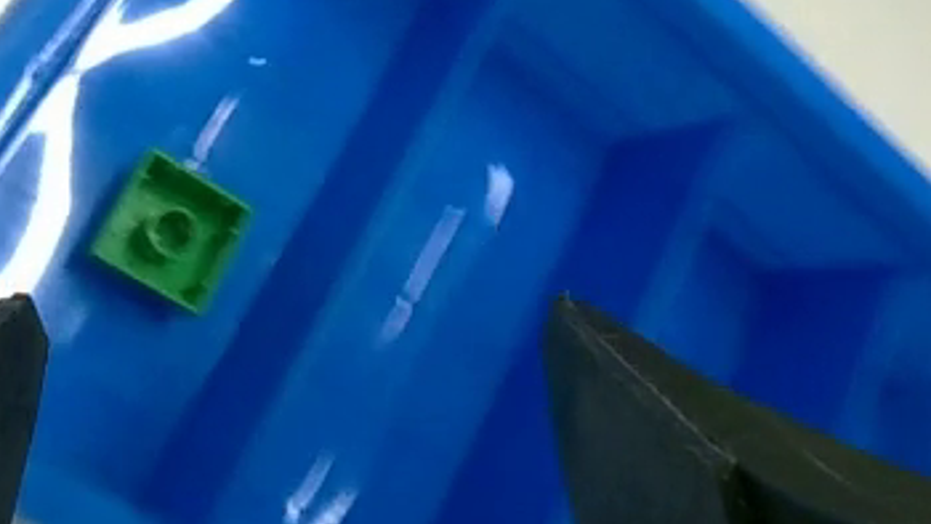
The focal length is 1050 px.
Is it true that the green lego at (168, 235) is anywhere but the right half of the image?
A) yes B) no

A

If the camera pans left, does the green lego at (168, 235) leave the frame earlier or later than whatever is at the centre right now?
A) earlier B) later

B

